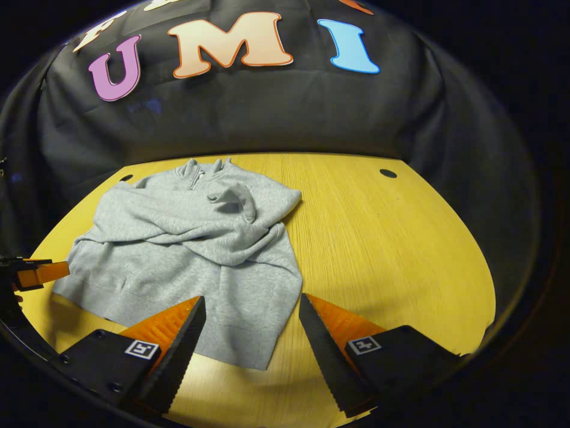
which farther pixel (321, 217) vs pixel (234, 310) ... pixel (321, 217)
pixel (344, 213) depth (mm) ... 353
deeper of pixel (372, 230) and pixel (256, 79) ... pixel (256, 79)
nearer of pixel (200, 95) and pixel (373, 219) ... pixel (373, 219)
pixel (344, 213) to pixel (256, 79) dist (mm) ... 492
